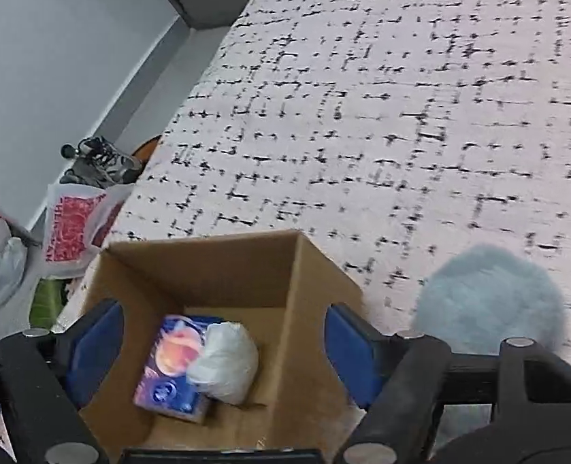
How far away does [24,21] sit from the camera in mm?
1205

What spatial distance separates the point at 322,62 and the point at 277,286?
10.15 inches

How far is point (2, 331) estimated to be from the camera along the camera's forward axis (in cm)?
124.7

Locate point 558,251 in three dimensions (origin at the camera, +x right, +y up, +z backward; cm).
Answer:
(16.5, -1.5, -27.5)

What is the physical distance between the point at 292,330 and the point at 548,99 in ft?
0.834

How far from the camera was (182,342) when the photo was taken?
13.47 inches

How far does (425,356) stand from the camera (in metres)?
0.090

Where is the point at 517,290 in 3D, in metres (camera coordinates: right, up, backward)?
(0.104, -0.028, -0.210)

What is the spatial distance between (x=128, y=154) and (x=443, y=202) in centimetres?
124.5

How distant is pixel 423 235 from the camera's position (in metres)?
0.330

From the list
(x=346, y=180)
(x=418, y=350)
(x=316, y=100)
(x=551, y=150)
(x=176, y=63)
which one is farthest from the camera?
(x=176, y=63)

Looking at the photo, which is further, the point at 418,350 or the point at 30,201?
the point at 30,201

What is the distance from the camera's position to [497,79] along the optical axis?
363mm

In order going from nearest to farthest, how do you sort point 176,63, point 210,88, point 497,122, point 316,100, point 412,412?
point 412,412 < point 497,122 < point 316,100 < point 210,88 < point 176,63

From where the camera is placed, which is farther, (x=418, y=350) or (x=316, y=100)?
(x=316, y=100)

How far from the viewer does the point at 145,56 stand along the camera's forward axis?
5.128 ft

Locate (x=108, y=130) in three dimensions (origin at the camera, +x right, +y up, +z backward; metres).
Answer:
(-0.540, 0.310, -1.471)

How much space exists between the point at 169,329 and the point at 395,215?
0.584 feet

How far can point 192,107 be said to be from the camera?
1.745 feet

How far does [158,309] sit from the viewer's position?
36.9 centimetres

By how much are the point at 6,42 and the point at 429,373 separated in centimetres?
144.7

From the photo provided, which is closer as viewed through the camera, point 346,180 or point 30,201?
point 346,180

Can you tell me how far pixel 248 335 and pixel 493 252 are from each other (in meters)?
0.164
